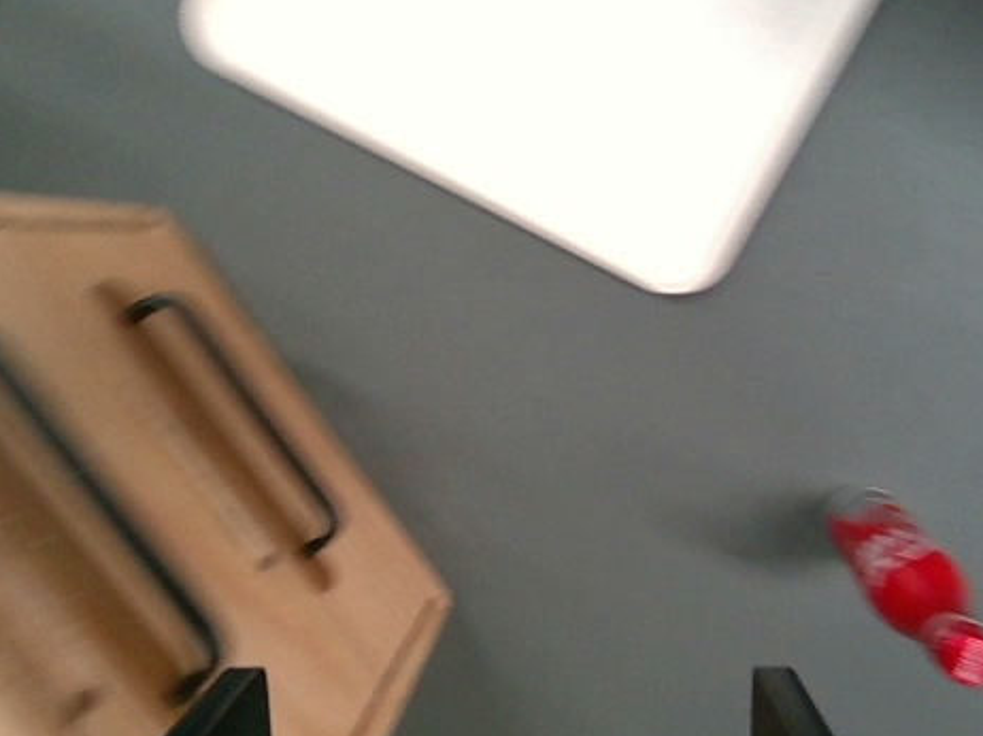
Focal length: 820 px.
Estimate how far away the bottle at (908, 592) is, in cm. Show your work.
Actual span ≈ 5.2 cm
Edge pixels: (882, 618), (948, 555)
Span in the image = √((948 − 882)² + (618 − 555)²) = 91 px
Depth = focal length × actual span ÷ span in the image = 820 × 5.2 ÷ 91 = 46.9 cm
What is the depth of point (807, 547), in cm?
57.9
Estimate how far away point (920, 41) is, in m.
0.507
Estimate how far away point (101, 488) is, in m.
0.322
